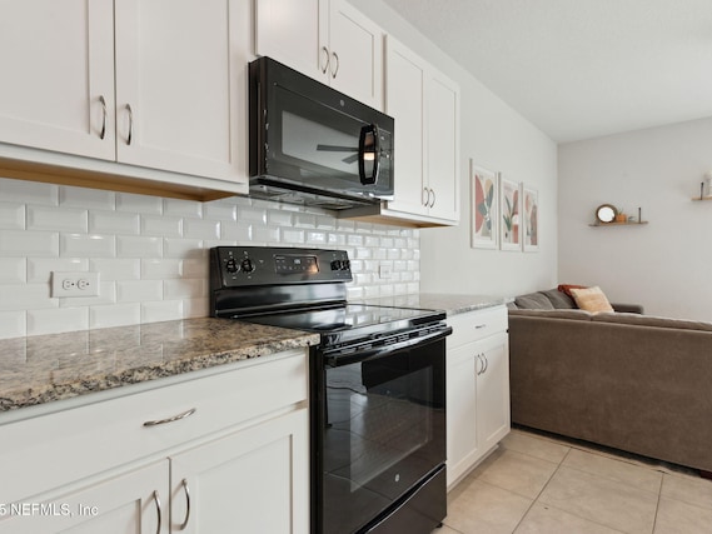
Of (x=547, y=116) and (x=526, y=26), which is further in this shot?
(x=547, y=116)

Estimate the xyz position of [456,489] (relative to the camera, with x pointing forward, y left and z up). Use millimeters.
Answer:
(2084, -529, -1177)

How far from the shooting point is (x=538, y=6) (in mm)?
2439

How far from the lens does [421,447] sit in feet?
5.36

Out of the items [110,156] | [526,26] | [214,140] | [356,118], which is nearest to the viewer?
[110,156]

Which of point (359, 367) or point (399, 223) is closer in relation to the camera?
point (359, 367)

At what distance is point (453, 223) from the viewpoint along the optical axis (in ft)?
8.14

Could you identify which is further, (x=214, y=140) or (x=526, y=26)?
(x=526, y=26)

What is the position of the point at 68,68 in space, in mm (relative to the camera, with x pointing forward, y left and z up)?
(1001, 722, 499)

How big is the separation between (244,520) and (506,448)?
79.7 inches

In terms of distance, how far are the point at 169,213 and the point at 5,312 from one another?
56cm

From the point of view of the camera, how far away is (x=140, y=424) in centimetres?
84

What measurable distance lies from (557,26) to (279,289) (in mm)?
2576

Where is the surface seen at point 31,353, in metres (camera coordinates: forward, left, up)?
(0.97, 0.78, -0.21)

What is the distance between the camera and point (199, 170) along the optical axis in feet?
4.15

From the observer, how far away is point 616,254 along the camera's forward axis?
16.0 feet

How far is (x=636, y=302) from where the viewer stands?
4736 mm

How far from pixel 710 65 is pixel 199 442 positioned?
175 inches

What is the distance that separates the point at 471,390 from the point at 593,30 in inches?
101

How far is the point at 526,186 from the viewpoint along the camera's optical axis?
14.4ft

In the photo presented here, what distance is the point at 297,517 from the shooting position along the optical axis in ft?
3.78

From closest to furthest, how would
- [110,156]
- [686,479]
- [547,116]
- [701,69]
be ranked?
1. [110,156]
2. [686,479]
3. [701,69]
4. [547,116]

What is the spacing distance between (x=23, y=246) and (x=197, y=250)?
52cm
